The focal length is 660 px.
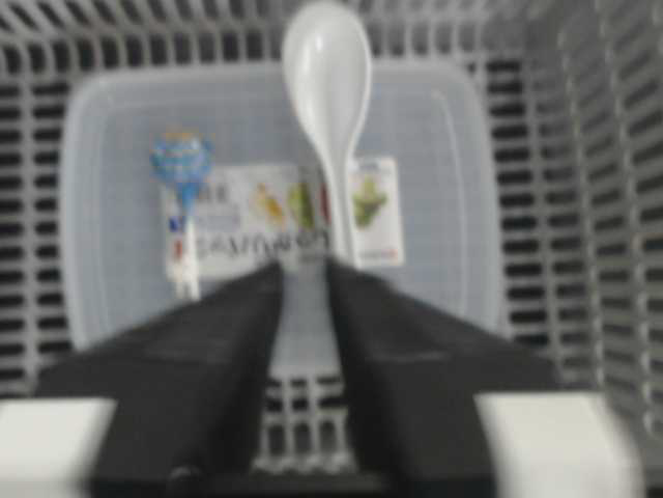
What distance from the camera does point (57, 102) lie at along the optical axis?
1.285 ft

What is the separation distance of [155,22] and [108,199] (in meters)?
0.126

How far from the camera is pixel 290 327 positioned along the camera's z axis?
31.8 centimetres

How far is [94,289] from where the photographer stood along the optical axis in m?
0.314

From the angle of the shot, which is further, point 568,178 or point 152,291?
point 568,178

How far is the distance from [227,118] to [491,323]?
16.5 centimetres

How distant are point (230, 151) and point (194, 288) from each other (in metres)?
0.070

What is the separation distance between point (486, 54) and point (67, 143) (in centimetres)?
25.4

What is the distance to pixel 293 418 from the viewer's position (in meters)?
0.375

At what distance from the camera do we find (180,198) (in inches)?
12.15

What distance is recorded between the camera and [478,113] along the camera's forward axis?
0.333m

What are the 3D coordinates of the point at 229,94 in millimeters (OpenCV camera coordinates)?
(-45, -75, 330)

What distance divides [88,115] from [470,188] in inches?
7.58

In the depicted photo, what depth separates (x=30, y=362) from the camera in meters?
0.360

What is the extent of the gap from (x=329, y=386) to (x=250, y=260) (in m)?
0.098

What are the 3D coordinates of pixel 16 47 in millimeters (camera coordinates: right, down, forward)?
(-181, -118, 392)

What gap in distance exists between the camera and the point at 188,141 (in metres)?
0.300

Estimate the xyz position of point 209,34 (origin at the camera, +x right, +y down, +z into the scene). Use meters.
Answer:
(-0.066, -0.126, 0.396)

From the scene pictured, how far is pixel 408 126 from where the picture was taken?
33.2 cm
